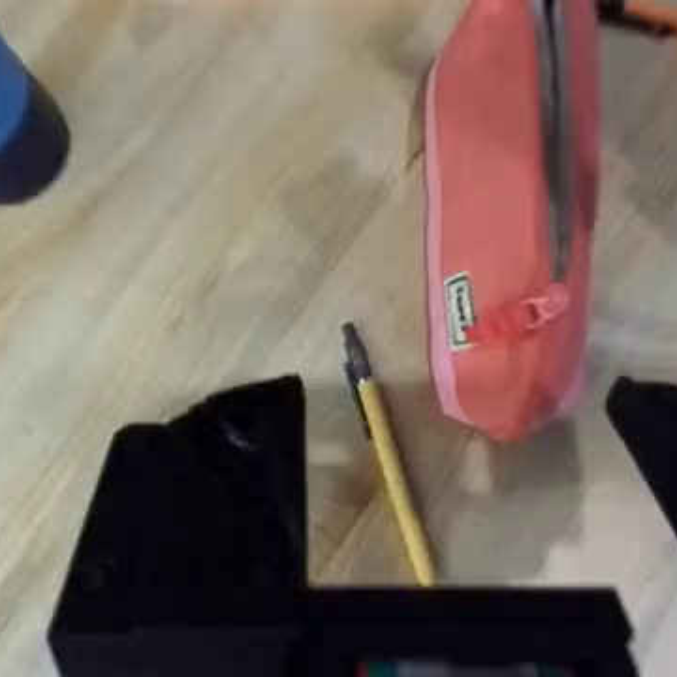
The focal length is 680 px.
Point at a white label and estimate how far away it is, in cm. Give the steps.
Position in the image: (461, 307)
Endpoints: (456, 275), (464, 346)
Apparent size = √((464 - 456)² + (346 - 275)²) = 71 px
Physical size ≈ 3.5 cm
Depth = focal length · physical size / apparent size = 680 · 3.5 / 71 = 33.5 cm
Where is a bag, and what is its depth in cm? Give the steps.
Position in the image: (510, 94)
Endpoints: (427, 220), (593, 220)
Apparent size = 593 - 427 = 166 px
Physical size ≈ 8.3 cm
Depth = focal length · physical size / apparent size = 680 · 8.3 / 166 = 34.0 cm
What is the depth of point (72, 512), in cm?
37.5
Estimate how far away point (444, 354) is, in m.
0.349
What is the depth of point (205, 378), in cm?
38.3
